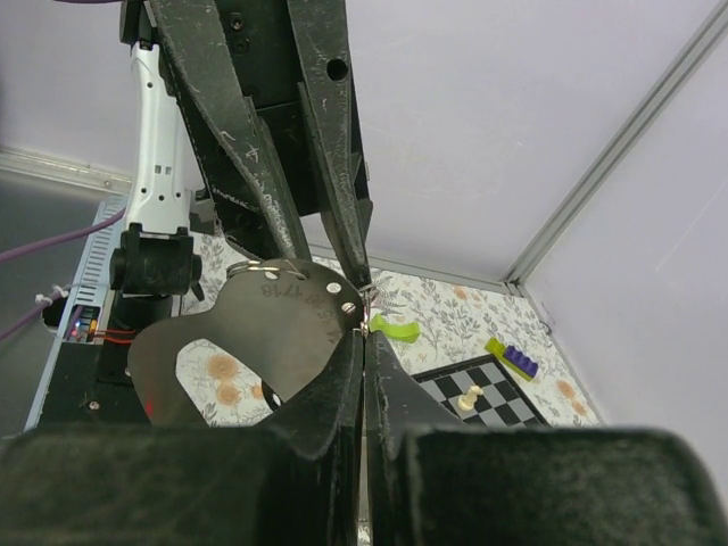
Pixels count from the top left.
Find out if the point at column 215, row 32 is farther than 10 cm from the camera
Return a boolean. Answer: true
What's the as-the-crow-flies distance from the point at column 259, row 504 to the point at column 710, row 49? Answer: Straight line: 103.5 cm.
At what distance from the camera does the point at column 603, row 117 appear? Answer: 89.1 cm.
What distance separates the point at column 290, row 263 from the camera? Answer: That's 15.1 cm.
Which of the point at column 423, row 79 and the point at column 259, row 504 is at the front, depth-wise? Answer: That would be the point at column 259, row 504.
